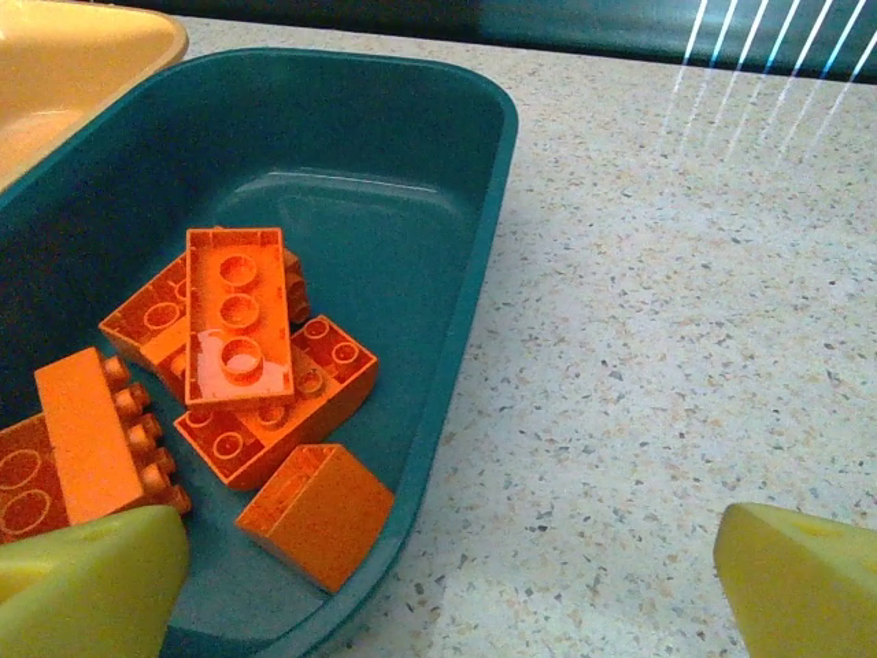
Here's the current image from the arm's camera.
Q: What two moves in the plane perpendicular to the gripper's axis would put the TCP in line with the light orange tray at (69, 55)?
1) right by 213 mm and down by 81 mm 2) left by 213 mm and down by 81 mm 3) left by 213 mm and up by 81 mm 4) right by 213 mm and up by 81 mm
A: 3
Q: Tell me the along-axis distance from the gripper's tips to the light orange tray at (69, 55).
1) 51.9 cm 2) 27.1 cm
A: 2
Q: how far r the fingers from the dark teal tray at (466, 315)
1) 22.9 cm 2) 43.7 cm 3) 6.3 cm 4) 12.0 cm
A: 3
